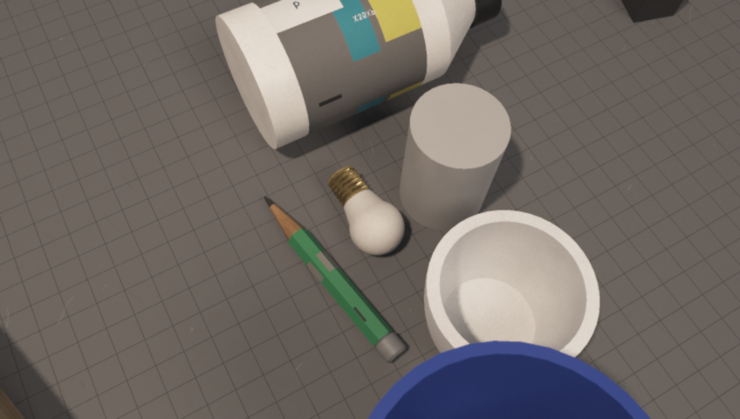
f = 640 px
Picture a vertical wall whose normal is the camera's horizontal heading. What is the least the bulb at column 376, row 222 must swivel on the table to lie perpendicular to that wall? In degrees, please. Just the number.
36

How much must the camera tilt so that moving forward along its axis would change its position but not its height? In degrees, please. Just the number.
64

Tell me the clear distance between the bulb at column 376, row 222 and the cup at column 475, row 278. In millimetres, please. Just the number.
21

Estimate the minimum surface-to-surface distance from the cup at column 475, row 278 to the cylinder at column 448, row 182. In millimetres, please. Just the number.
14

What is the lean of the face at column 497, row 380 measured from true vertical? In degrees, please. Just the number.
6

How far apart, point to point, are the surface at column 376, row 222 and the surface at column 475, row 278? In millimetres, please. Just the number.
49

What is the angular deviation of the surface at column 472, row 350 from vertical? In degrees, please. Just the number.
90

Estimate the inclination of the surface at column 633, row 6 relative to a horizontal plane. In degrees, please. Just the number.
90

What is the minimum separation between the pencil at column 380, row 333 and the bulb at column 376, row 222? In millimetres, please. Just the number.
11

